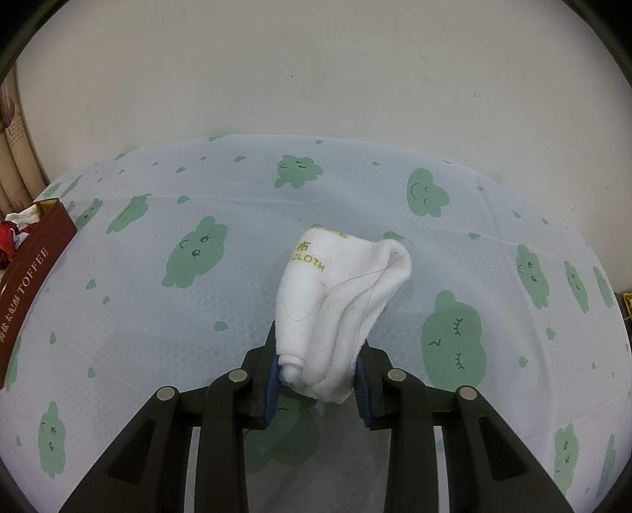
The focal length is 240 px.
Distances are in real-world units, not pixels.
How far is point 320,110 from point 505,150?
23.1 centimetres

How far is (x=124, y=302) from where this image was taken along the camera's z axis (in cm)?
13.3

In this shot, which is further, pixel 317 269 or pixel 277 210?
pixel 277 210

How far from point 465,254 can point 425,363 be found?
0.320 ft

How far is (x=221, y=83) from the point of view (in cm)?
22.2

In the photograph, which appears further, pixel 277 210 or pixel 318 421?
pixel 277 210

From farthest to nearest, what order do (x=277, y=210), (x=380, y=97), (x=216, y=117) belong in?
1. (x=216, y=117)
2. (x=380, y=97)
3. (x=277, y=210)

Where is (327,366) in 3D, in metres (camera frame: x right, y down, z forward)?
(0.006, 0.039, 0.092)

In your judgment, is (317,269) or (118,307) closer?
(317,269)

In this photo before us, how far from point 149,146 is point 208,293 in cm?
34.0

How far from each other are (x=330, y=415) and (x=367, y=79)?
0.950 feet

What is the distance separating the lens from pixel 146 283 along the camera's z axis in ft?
0.471

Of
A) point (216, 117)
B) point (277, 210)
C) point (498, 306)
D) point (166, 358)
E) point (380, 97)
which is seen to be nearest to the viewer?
point (166, 358)

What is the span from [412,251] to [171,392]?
16.3cm

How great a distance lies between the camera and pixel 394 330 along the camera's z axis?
127 mm

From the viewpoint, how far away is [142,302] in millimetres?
133

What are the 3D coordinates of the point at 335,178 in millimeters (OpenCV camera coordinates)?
(21, -84, 216)

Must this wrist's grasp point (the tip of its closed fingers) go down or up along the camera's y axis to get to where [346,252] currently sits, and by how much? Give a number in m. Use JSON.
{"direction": "up", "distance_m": 0.044}

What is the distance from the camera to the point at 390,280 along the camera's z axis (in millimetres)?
101

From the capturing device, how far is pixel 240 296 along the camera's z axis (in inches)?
5.51

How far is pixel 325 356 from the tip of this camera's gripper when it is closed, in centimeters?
3.7

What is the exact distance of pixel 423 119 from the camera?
0.707 feet

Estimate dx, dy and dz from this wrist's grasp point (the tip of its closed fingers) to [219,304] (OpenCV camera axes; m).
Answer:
(-0.056, -0.015, 0.006)

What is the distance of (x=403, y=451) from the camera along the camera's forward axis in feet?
0.147

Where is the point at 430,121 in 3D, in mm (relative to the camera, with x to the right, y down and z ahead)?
(130, -164, 214)

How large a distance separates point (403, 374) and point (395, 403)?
1.2 cm

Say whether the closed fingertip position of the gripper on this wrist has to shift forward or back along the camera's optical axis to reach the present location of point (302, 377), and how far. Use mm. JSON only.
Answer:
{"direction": "back", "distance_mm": 37}
